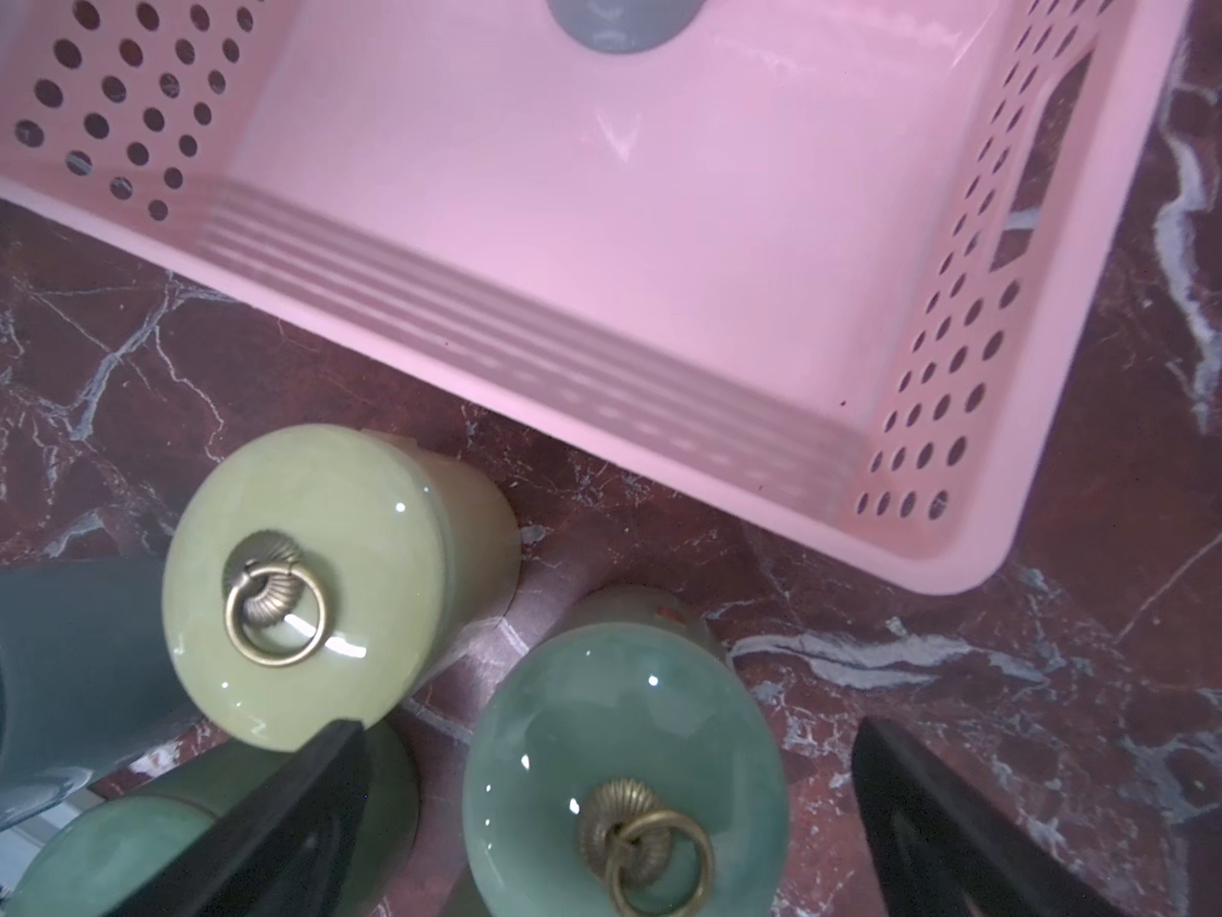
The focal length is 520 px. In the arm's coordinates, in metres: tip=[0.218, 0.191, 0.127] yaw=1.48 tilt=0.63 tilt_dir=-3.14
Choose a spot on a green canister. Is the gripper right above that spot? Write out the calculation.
Green canister: pixel (626, 762)
Going straight down, the gripper lands at: (619, 698)
Gap right in the image: about 0.002 m
Gap up in the image: about -0.013 m
Image right, in the arm's axes = (cos(yaw), sin(yaw)) = (cos(1.48), sin(1.48)) = (0.091, 0.996)
Image up, in the arm's axes = (-sin(yaw), cos(yaw)) = (-0.996, 0.091)
Move = gap right * image right + gap up * image up = 0.002 * (0.091, 0.996) + (-0.013) * (-0.996, 0.091) = (0.013, 0.001) m
Target = tip + move = (0.218, 0.191) + (0.013, 0.001) = (0.231, 0.192) m
Length of the move = sqrt(0.013^2 + 0.001^2) = 0.013 m
Lined up (within 0.02 m)? 0.013 < 0.02, so yes
